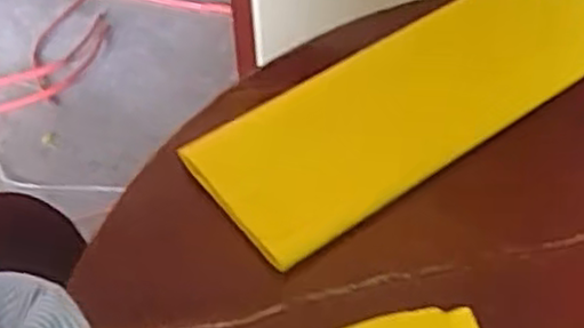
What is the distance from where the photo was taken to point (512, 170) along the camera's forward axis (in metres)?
0.52

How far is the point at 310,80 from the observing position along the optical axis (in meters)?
0.55

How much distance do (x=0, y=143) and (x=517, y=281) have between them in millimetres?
927

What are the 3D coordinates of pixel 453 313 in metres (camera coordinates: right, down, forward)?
(0.082, 0.075, 0.410)

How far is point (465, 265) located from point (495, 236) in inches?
1.15

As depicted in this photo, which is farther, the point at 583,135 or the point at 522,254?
the point at 583,135

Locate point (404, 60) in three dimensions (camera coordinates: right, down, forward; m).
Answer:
(0.078, -0.073, 0.558)

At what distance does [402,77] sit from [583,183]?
0.446 feet

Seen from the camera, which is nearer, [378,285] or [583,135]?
[378,285]

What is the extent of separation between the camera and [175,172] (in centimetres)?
52.0

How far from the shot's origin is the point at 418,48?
0.56 meters

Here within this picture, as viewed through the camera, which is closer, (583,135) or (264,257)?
(264,257)

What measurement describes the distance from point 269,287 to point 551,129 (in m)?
0.22

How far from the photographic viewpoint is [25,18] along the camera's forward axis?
136.4 centimetres

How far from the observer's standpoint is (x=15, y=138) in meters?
1.20

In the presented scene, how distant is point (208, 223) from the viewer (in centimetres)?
49.9

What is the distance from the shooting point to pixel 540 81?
0.55 m

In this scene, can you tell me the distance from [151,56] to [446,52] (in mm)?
806

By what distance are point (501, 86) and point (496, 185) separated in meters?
0.08

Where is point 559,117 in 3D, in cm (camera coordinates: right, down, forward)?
(18.3, -3.2, 54.7)

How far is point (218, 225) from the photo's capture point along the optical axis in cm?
49.6
